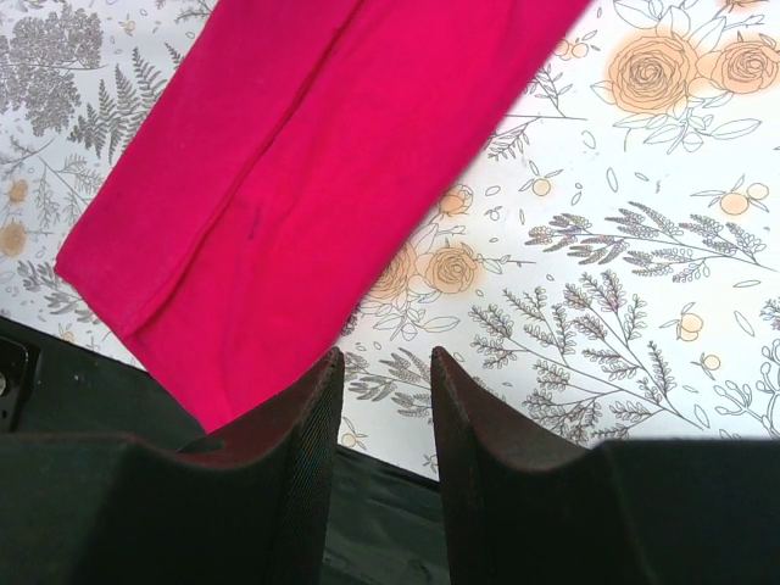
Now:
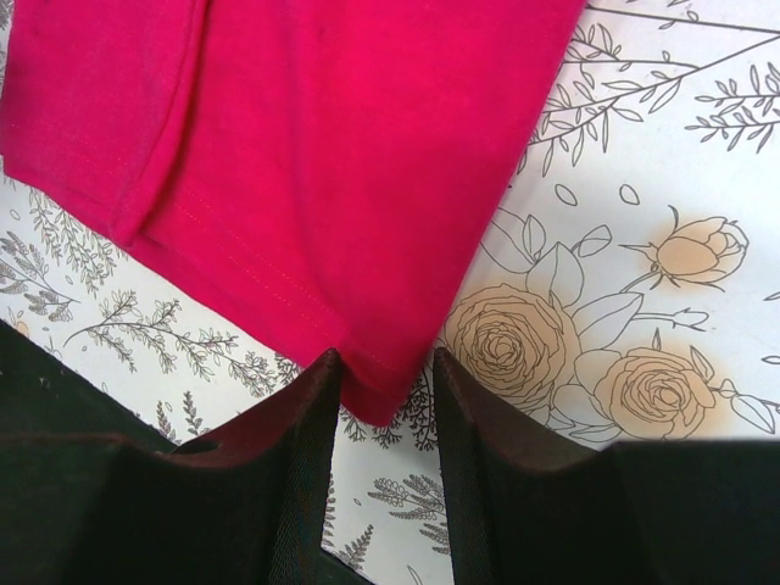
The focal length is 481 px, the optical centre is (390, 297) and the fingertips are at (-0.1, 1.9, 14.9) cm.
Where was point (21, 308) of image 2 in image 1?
[70, 322]
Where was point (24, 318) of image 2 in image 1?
[72, 328]
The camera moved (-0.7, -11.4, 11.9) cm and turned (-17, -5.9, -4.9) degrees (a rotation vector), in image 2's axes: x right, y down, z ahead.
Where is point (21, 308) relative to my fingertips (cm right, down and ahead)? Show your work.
Same point in image 1: (70, 322)
Lens distortion: small
With the camera's turn undone = (70, 322) rotated by (17, 5.9, 4.9) degrees = (132, 155)
Parallax in y = 155 - 308 = -153 px
Pixels from centre = 155 - 297 = -142 px
Depth = (focal length · move down - pixels from centre · move ahead) / parallax = (481 · (-11.4) - (-142) · 11.9) / (-153) = (-5483.4 - (-1689.8)) / (-153) = -3793.6 / (-153) = 24.8 cm
Right of the camera ≈ -19.3 cm
Down from the camera ≈ 0.6 cm
Offset = (right, down, depth) - fingertips = (-19.3, 0.6, 24.8) - (-0.1, 1.9, 14.9) = (-19.2, -1.3, 9.9) cm
Is that point where the fingertips would close? no
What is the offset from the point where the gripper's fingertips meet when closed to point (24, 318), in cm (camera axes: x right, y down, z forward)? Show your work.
Same point in image 1: (72, 328)
Lens distortion: small
With the camera's turn undone = (72, 328) rotated by (17, 5.9, 4.9) degrees = (135, 161)
Parallax in y = 161 - 318 = -157 px
Pixels from centre = 161 - 297 = -136 px
Depth = (focal length · move down - pixels from centre · move ahead) / parallax = (481 · (-11.4) - (-136) · 11.9) / (-157) = (-5483.4 - (-1618.4)) / (-157) = -3865 / (-157) = 24.6 cm
Right of the camera ≈ -19.0 cm
Down from the camera ≈ 1.1 cm
Offset = (right, down, depth) - fingertips = (-19.0, 1.1, 24.6) - (-0.1, 1.9, 14.9) = (-18.9, -0.8, 9.7) cm
Is that point where the fingertips would close? no
